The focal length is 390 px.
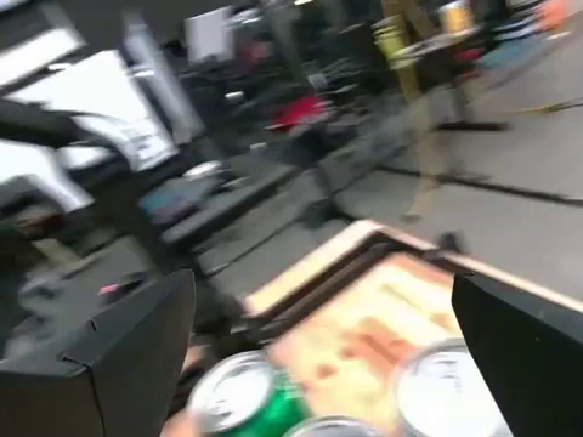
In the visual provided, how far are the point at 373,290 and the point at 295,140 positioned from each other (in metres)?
2.026

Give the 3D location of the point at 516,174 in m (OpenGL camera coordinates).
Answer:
(1.402, 0.276, -2.414)

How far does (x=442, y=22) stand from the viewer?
3.024 m

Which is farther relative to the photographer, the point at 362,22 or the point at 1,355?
the point at 362,22

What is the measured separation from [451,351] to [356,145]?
3752mm

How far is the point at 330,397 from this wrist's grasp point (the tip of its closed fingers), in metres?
0.510

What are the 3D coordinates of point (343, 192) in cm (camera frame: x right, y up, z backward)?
(44.0, 22.2, -334.5)

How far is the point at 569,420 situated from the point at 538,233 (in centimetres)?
215.3

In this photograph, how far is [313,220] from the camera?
307.0 centimetres

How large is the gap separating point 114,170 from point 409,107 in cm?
376.5

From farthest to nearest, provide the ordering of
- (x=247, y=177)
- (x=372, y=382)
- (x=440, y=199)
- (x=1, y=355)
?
(x=440, y=199), (x=247, y=177), (x=372, y=382), (x=1, y=355)

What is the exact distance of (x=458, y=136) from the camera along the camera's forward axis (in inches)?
129.34

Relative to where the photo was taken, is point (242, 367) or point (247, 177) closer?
point (242, 367)

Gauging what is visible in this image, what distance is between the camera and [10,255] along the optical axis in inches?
10.90

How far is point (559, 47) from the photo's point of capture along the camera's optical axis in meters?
3.951

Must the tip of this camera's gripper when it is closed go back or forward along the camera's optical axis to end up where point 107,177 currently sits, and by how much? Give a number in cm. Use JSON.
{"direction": "forward", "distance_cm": 44.5}

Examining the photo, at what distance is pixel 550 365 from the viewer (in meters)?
0.071

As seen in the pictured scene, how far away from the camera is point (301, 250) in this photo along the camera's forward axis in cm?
276.0

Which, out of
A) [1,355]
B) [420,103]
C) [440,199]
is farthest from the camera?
[420,103]

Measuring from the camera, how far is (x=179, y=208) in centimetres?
113.2

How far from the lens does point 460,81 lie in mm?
3229

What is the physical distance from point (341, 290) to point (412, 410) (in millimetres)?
595

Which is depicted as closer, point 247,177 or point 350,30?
point 247,177

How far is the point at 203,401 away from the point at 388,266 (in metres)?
0.576

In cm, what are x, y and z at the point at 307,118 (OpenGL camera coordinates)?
(10.9, 66.1, -259.3)

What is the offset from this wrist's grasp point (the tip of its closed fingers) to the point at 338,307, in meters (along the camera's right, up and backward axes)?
(0.074, -0.145, -0.609)

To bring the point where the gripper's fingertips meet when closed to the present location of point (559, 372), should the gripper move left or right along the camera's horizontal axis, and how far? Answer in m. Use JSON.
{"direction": "right", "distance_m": 0.036}
